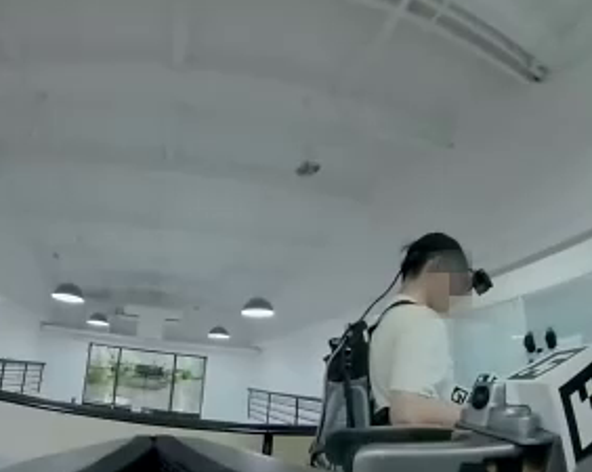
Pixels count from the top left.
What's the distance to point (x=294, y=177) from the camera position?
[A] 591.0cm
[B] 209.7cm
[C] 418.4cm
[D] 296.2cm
C

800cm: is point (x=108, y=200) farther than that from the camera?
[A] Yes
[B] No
B

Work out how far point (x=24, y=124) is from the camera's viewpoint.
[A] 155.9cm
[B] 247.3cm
B

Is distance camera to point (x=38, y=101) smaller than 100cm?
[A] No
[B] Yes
A

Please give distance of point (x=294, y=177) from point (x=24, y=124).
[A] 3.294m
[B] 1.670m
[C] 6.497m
A

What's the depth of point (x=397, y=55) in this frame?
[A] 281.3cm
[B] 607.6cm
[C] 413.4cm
A

